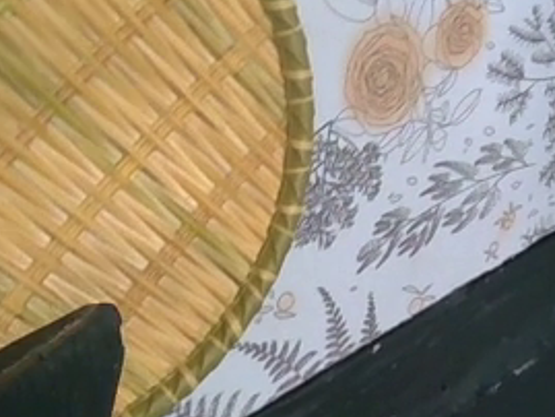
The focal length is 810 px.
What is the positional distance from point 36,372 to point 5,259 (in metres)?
0.11

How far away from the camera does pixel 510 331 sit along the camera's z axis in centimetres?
39.6

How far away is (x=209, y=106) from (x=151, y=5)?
3.4 cm

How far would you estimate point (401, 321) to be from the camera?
34.2 centimetres

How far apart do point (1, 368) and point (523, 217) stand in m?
0.30

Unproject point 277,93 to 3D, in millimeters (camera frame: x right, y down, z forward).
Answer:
(1, -34, 246)

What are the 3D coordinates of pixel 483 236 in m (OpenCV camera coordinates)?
(0.094, 0.013, 0.361)

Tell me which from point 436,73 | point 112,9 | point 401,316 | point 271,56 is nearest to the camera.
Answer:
point 112,9

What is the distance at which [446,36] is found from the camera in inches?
12.26

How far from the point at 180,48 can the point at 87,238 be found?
0.194 feet

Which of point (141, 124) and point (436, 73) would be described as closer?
point (141, 124)

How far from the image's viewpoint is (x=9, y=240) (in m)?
0.22

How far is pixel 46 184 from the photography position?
224mm

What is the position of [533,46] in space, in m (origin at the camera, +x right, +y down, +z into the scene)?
(0.112, -0.071, 0.344)

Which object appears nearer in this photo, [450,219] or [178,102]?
[178,102]

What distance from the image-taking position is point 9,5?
204mm

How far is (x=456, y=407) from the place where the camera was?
38.6 cm

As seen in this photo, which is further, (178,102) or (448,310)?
(448,310)

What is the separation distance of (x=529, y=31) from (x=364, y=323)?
143mm

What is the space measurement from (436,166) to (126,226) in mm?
142

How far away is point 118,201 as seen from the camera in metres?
0.24

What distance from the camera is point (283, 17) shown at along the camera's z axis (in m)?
0.23

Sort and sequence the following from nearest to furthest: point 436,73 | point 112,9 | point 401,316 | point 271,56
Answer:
point 112,9
point 271,56
point 436,73
point 401,316
